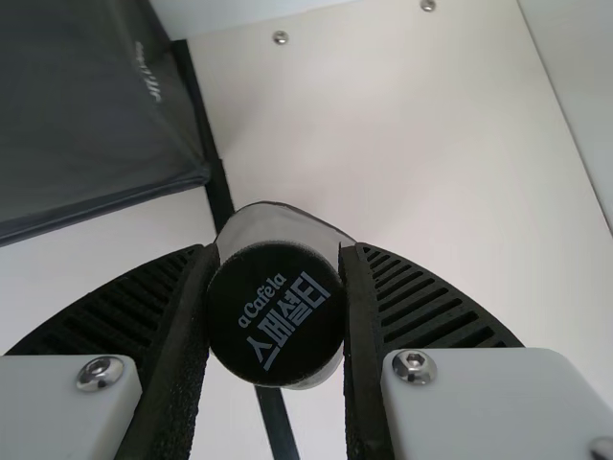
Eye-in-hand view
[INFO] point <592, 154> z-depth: 320 millimetres
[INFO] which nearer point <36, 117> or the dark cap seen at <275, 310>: the dark cap seen at <275, 310>
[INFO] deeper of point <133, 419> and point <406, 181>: point <406, 181>
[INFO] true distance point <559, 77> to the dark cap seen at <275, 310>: 364 millimetres
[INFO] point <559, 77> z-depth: 329 millimetres
